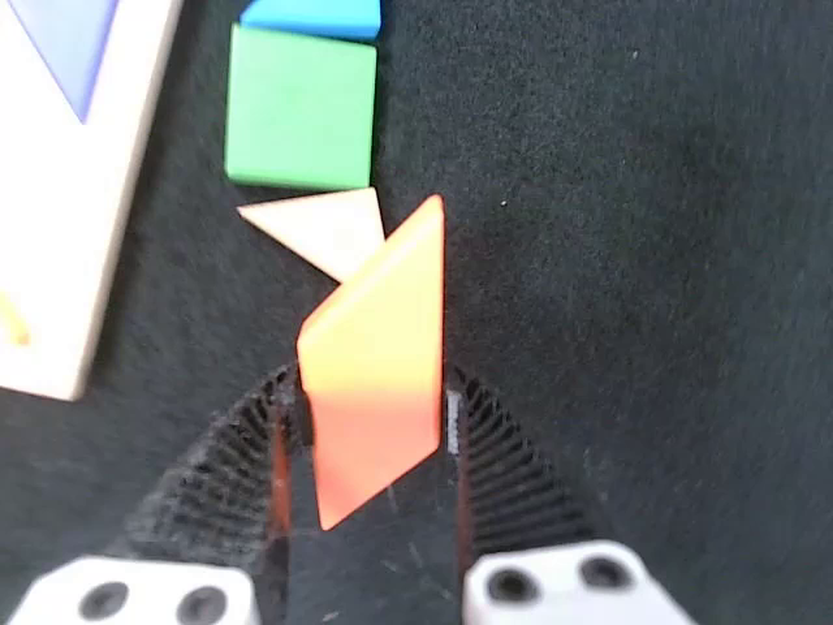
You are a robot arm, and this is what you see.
* **the green square width across:** 4 cm
* **the green square range from camera:** 15 cm
